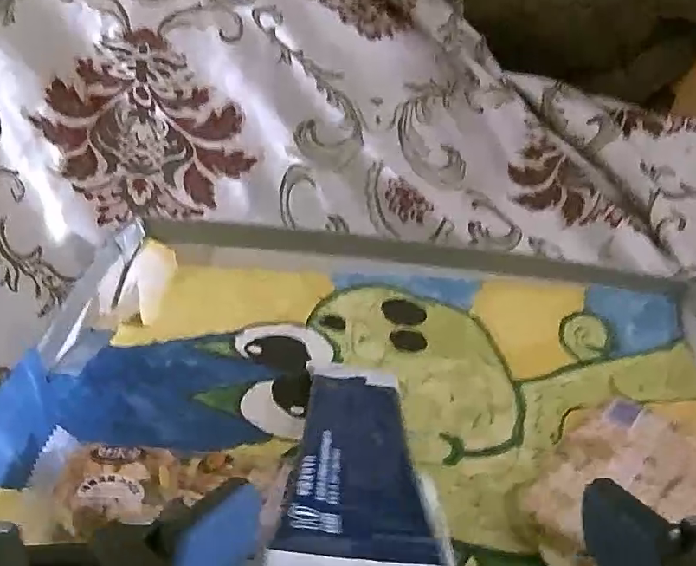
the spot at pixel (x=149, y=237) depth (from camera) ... 37 cm
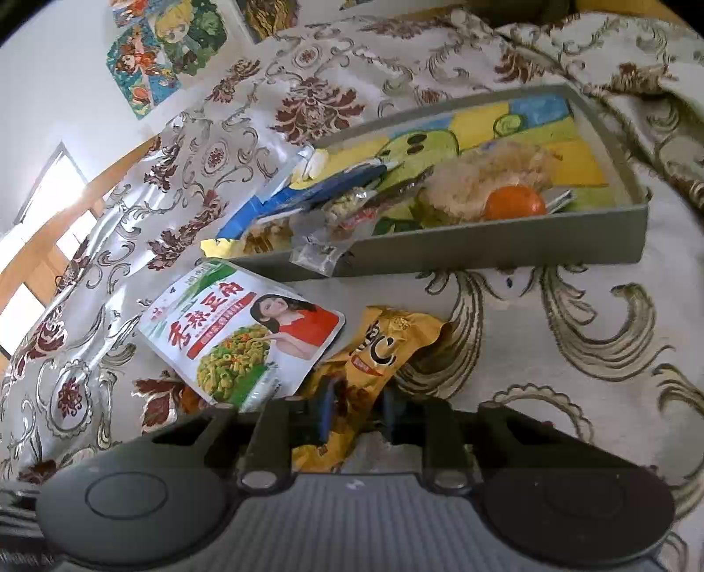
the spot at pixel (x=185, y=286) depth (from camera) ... 25 cm
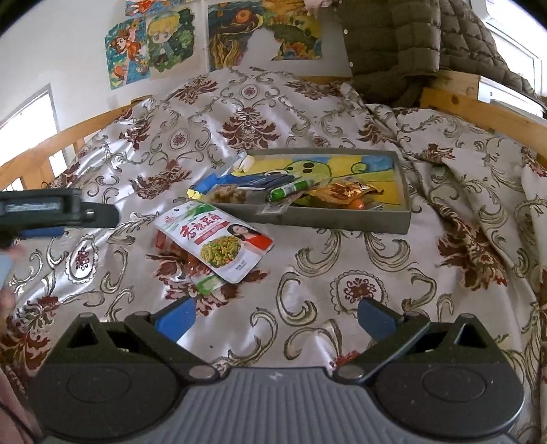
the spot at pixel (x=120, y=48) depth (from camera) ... 83 cm
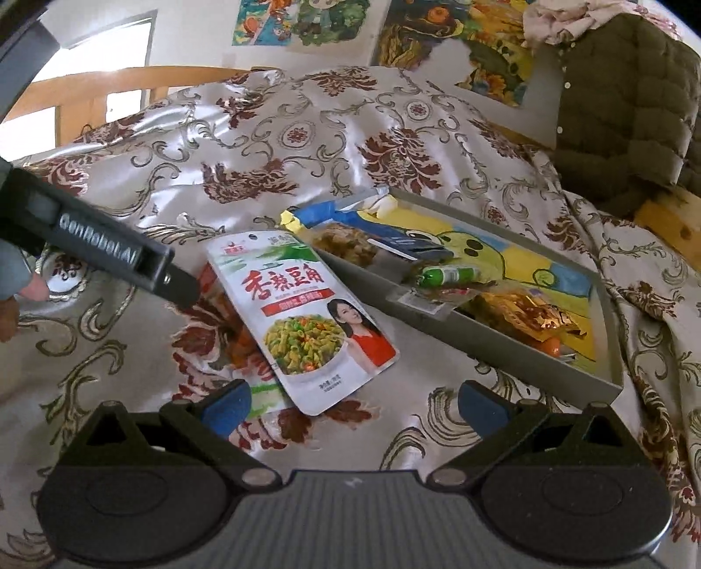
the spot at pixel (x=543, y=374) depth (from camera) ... 22 cm
